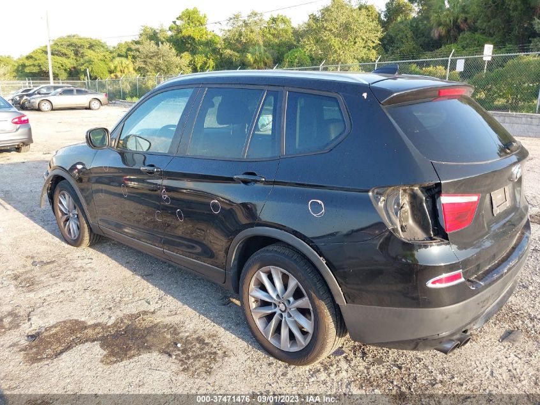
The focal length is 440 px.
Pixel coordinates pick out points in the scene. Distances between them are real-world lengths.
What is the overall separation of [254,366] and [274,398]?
1.09ft

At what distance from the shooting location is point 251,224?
2.88 m

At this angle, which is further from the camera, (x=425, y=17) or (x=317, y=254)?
(x=425, y=17)

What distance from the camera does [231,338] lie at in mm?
3234

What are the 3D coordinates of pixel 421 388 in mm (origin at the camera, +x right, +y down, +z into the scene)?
(917, 1128, 2667)

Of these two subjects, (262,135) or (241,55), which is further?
(241,55)

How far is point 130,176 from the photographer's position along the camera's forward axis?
12.7ft

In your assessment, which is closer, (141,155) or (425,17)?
(141,155)

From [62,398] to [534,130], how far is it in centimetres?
1339

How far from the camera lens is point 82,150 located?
458 centimetres

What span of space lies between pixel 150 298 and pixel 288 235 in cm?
179

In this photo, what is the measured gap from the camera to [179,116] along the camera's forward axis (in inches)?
145

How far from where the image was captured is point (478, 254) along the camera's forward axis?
2.42m

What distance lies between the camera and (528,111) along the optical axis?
1308 centimetres

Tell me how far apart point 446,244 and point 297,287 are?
0.94 metres

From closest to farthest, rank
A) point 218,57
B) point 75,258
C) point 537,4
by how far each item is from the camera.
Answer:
point 75,258, point 537,4, point 218,57

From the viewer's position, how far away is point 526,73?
12.9m

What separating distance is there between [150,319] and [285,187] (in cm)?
168

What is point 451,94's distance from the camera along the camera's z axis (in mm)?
2866

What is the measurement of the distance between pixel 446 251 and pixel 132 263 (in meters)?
3.34

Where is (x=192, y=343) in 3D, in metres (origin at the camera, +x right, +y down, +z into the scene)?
(-0.56, 1.02, 3.19)

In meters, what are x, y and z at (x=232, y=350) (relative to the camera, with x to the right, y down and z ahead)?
(-0.26, 1.04, 3.09)

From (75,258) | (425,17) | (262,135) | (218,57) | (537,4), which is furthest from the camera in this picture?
(218,57)
